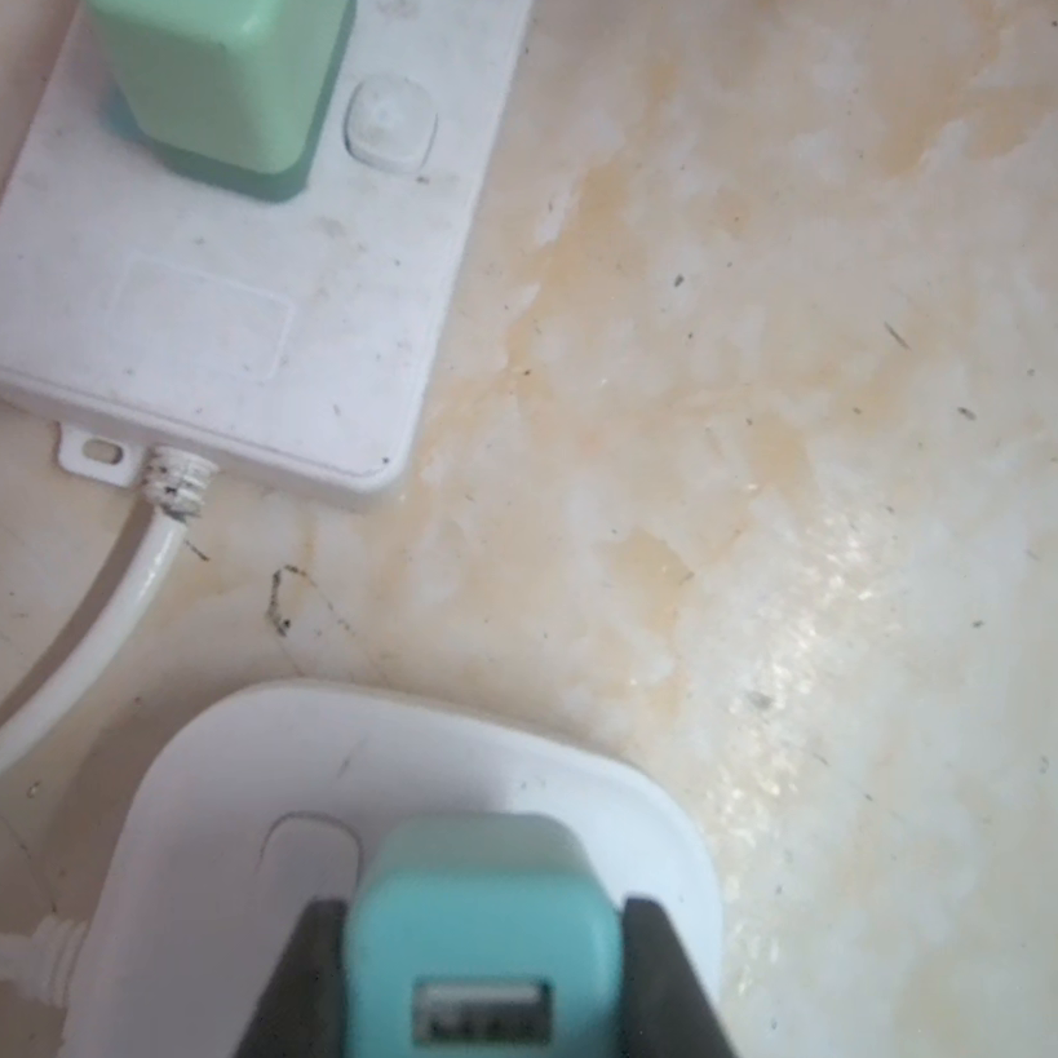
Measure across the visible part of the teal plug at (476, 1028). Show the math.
True size ≈ 2.4 cm
Edge pixels: (346, 1028), (618, 1028)
Apparent size = 618 - 346 = 272 px
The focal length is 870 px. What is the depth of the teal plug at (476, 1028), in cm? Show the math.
Depth = focal length * true size / apparent size = 870 * 2.4 / 272 = 7.7 cm
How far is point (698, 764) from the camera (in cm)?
17.3
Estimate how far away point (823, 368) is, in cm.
19.0
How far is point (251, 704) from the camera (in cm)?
13.9
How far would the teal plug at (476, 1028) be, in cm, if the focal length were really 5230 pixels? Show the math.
Depth = focal length * true size / apparent size = 5230 * 2.4 / 272 = 46.1 cm
